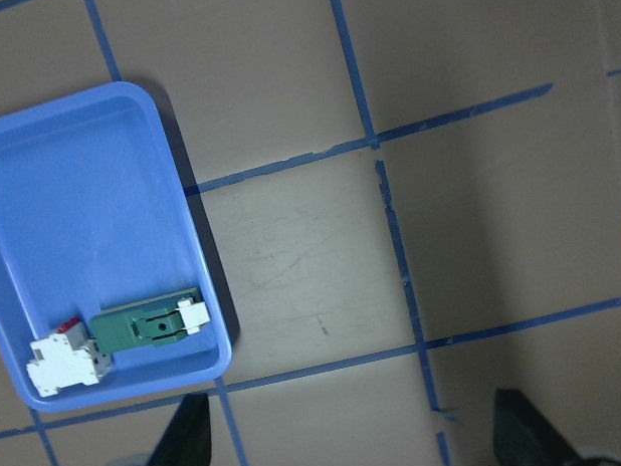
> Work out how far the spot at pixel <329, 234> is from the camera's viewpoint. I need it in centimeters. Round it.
Relative to the camera, the spot at pixel <329, 234> sits at a depth of 50 centimeters.
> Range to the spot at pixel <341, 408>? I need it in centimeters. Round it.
The distance between the lens and the spot at pixel <341, 408> is 56 centimeters.
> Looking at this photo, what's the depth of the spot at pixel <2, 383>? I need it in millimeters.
The range from the camera to the spot at pixel <2, 383> is 553 millimeters.
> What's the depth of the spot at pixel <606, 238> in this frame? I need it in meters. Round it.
The spot at pixel <606, 238> lies at roughly 0.48 meters from the camera.
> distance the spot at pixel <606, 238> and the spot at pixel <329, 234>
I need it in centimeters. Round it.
The spot at pixel <329, 234> lies at a distance from the spot at pixel <606, 238> of about 29 centimeters.
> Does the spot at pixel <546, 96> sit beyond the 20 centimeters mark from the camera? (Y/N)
Y
